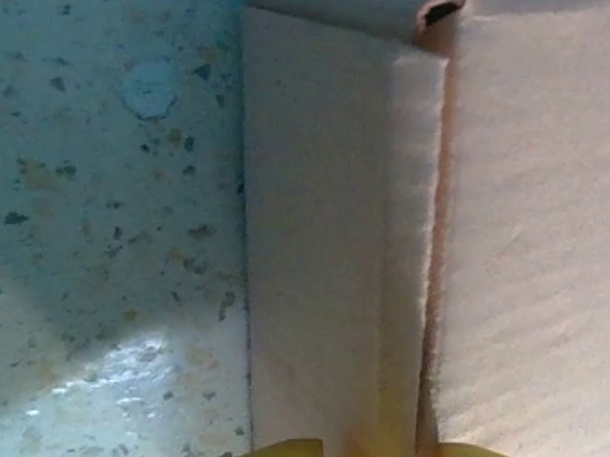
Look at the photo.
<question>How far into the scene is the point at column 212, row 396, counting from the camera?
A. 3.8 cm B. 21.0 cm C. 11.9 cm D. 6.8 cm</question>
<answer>C</answer>
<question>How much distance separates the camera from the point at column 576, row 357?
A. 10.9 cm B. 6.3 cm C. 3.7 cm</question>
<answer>A</answer>
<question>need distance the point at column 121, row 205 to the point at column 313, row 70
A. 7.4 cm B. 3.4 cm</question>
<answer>B</answer>
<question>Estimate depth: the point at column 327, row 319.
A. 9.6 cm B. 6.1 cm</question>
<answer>A</answer>
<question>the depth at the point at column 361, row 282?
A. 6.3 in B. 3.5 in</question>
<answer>B</answer>
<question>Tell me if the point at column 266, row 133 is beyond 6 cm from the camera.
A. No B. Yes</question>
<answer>B</answer>
